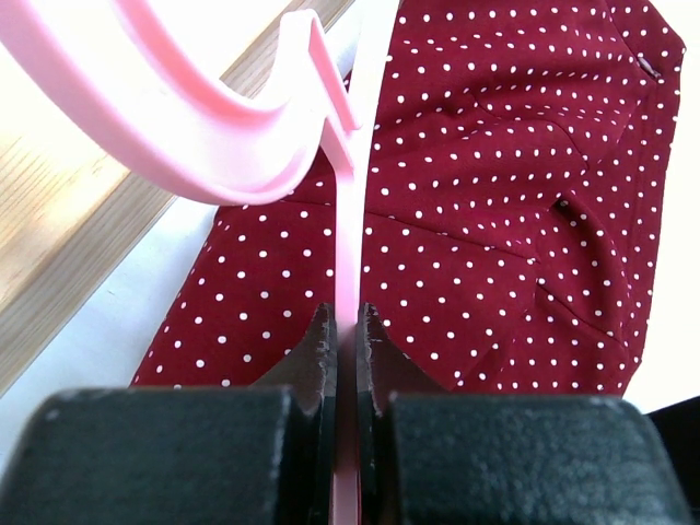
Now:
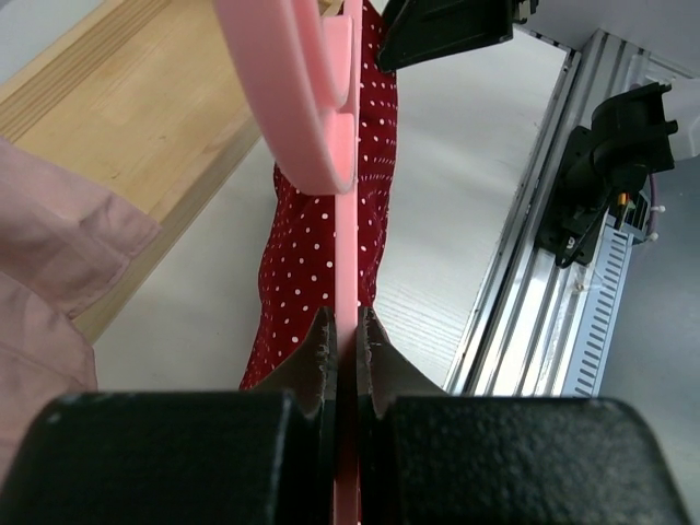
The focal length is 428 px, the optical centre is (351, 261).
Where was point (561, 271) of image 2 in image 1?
out of view
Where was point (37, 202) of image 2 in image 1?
out of view
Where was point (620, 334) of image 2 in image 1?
out of view
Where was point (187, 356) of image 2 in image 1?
hidden
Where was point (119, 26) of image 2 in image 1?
out of view
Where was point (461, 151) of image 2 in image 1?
out of view
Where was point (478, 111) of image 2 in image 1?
out of view
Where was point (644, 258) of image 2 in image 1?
out of view
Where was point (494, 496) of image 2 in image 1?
on the gripper
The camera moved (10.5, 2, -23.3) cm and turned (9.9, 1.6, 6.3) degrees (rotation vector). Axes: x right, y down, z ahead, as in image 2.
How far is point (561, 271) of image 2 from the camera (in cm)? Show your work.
Same point in image 1: out of view, so can't triangulate
Estimated depth: about 51.5 cm
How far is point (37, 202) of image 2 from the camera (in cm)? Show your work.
Same point in image 1: out of view, so can't triangulate
Estimated depth: about 13.7 cm
